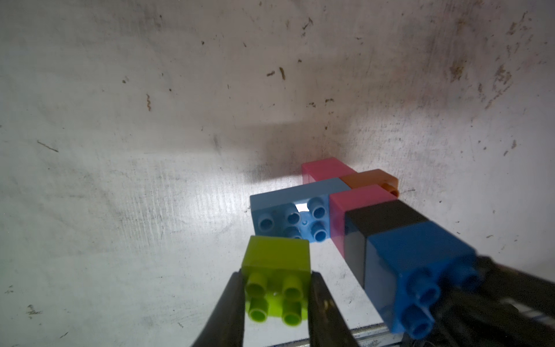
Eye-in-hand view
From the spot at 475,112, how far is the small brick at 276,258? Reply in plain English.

Straight-line distance, the spot at 475,112 to the small brick at 276,258: 23.0 cm.

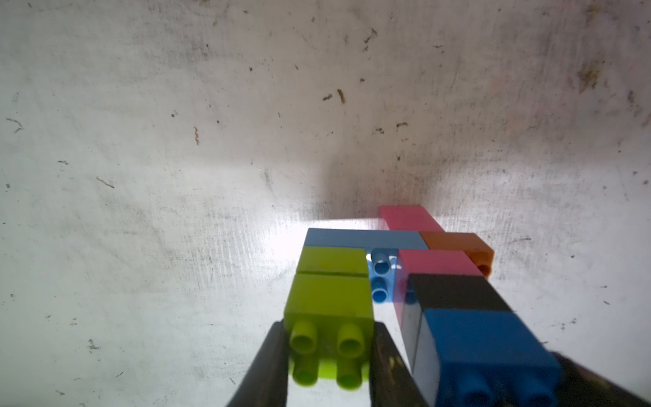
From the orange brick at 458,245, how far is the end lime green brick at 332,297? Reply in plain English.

Straight-line distance, the orange brick at 458,245 to the end lime green brick at 332,297: 7.2 cm.

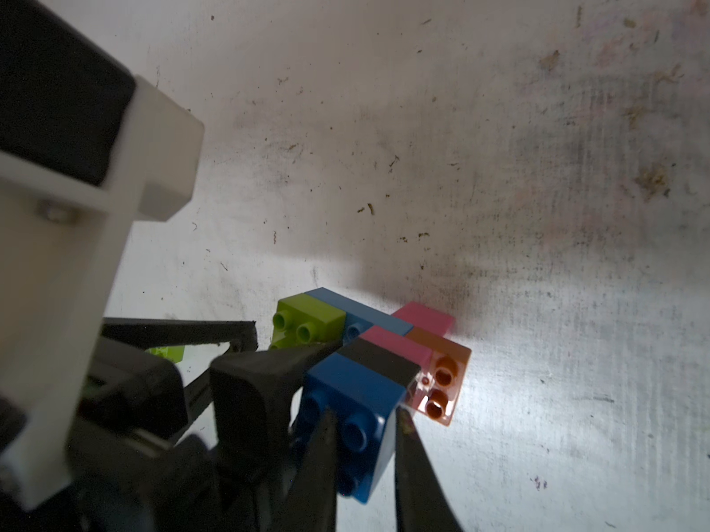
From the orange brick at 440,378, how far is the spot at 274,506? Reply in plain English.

Straight-line distance, the orange brick at 440,378 to the spot at 274,506: 8.5 cm.

